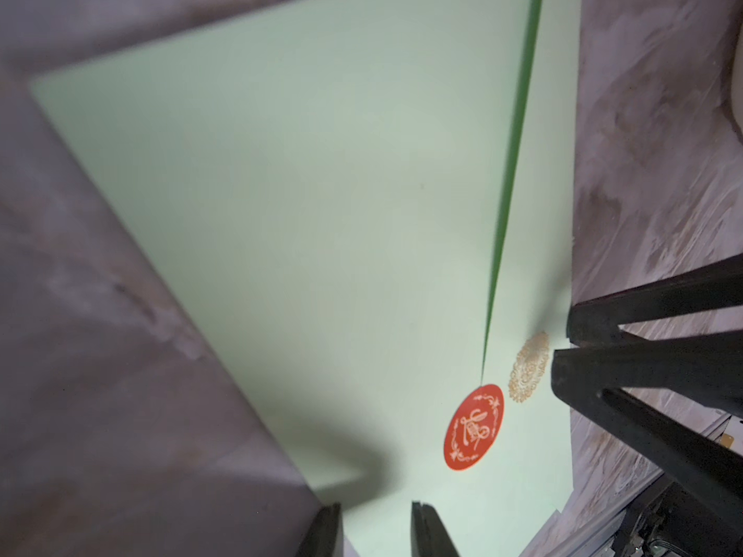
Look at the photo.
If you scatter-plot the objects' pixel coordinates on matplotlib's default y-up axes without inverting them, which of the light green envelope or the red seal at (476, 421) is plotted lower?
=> The light green envelope.
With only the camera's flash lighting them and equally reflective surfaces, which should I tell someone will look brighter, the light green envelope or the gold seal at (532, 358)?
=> The light green envelope.
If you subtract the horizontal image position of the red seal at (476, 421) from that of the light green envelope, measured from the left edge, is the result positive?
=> No.
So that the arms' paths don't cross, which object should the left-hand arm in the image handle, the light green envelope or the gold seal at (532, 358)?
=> The light green envelope.
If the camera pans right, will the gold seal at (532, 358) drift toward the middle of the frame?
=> Yes.
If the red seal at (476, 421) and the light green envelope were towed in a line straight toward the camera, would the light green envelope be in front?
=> Yes.
